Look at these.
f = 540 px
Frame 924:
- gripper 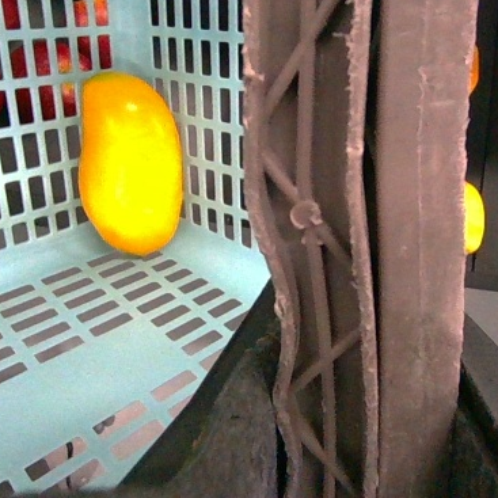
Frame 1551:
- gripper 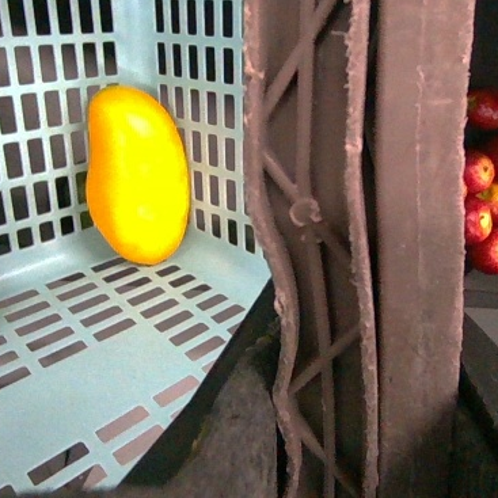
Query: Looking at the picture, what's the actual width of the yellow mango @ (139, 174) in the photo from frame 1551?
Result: 5.9 centimetres
